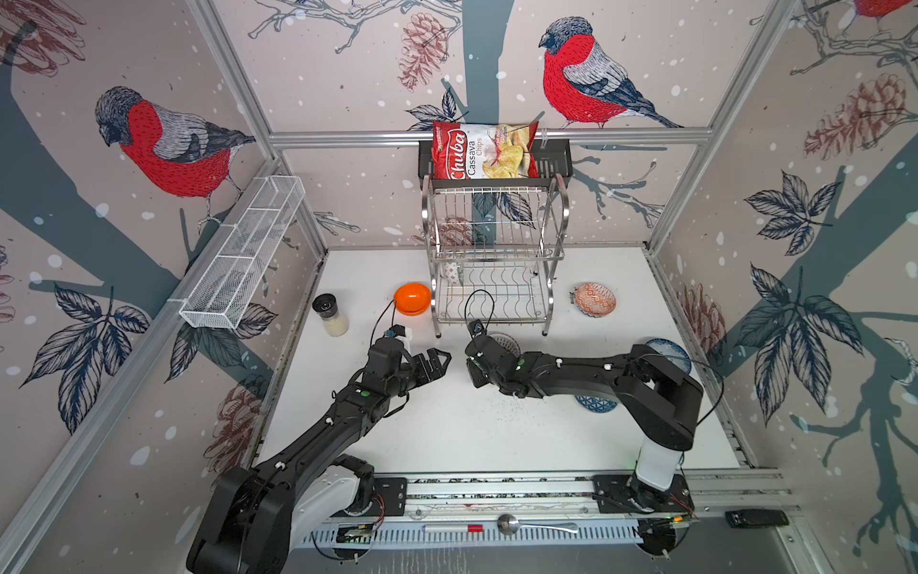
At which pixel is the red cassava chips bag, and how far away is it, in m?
(461, 150), 0.905 m
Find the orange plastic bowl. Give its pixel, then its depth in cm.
(412, 299), 105.7 cm
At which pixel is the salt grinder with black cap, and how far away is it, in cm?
(326, 307), 94.2 cm
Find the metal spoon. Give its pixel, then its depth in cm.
(508, 524), 68.9 cm
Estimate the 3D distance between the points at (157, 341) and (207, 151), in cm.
43.4
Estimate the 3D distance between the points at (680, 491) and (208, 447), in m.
1.014
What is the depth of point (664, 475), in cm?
59.7
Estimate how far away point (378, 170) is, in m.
1.072
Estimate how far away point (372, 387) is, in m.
0.664
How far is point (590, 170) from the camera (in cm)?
107.1
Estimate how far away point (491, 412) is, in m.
0.869
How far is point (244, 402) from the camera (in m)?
0.865
